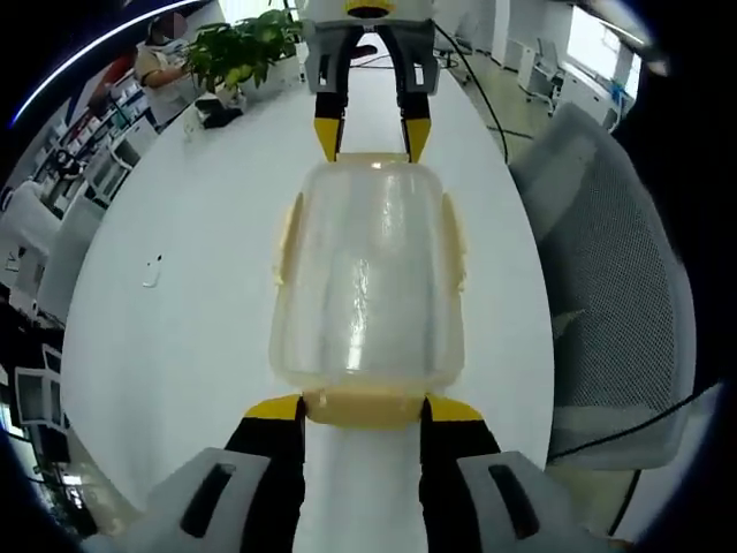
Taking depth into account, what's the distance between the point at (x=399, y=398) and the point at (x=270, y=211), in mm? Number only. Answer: 304
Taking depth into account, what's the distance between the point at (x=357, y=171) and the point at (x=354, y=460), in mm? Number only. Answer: 257
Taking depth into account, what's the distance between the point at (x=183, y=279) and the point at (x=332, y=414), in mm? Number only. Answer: 319
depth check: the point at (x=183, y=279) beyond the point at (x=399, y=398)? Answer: yes
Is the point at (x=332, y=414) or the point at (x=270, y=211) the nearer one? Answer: point at (x=332, y=414)
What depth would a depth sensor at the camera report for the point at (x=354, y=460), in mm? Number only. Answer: 190
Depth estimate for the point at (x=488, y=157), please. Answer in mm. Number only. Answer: 333
